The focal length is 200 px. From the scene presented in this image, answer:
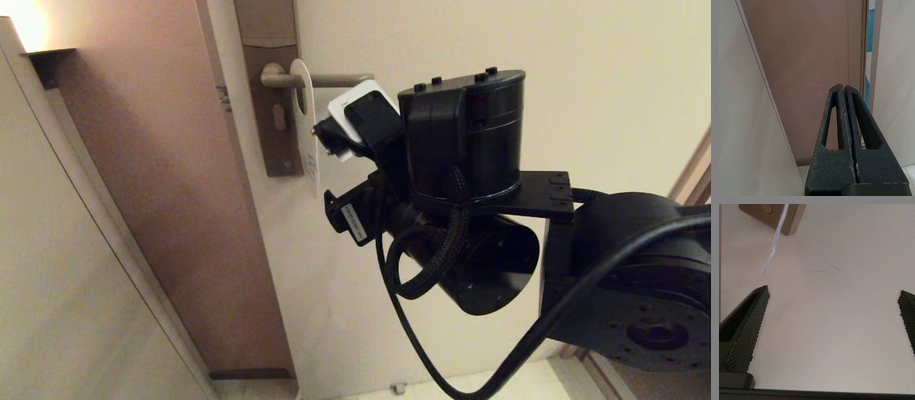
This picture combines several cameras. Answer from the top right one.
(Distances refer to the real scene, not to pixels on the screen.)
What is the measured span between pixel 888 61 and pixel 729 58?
37.0cm

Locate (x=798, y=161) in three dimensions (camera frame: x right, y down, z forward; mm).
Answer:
(-90, 312, 969)

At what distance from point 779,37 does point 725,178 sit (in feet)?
1.244

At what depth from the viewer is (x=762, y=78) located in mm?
498

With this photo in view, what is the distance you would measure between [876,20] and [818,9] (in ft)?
0.485

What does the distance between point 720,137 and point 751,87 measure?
15.5cm

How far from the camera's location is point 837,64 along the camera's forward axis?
23.79 inches

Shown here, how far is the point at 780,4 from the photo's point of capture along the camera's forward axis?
18.95 inches

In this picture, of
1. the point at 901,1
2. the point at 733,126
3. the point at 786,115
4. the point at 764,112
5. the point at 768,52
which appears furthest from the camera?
the point at 786,115

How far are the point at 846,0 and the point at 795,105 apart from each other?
1.263ft

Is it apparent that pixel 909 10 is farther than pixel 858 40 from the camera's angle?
No

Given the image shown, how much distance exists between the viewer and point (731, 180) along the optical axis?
294 millimetres

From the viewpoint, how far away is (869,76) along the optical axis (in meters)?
0.598

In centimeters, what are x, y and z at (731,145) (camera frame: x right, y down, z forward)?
(-13.0, 7.3, 30.8)

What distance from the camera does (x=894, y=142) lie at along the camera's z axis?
74.3 cm

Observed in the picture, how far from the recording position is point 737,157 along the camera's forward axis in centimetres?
32.3

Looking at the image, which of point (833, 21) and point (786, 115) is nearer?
point (833, 21)

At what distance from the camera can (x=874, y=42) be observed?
478 mm

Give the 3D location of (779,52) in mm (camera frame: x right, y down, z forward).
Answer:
(-106, -131, 569)

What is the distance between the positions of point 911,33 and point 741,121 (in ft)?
1.364

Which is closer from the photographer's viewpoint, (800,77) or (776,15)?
(776,15)

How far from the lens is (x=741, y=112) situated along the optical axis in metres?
0.357

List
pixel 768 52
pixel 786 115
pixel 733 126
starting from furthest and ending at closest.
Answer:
pixel 786 115 → pixel 768 52 → pixel 733 126
